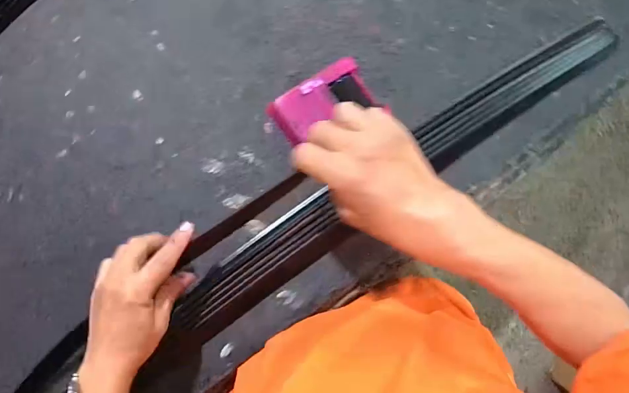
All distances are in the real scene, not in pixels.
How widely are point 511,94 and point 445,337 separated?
1.127 feet

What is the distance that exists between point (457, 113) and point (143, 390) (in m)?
0.51

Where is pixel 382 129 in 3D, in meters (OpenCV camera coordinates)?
(0.054, -0.055, 0.325)

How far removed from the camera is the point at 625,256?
1.45 m

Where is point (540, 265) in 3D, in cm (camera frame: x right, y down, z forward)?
(18.0, 4.9, 28.7)

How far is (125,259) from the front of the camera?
348mm

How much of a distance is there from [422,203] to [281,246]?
18.8cm

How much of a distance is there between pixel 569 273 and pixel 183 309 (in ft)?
1.28

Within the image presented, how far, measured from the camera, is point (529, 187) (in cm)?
140.2

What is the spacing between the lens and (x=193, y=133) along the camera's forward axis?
46.4 cm

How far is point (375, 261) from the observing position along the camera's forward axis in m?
0.50

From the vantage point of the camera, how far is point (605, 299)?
0.916 ft

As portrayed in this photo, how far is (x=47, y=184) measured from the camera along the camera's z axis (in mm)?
433

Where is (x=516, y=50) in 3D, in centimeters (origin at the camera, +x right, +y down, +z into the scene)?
(28.1, -22.1, 50.6)

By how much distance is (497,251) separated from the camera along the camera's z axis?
11.53 inches

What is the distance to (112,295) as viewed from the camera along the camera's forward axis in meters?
0.33
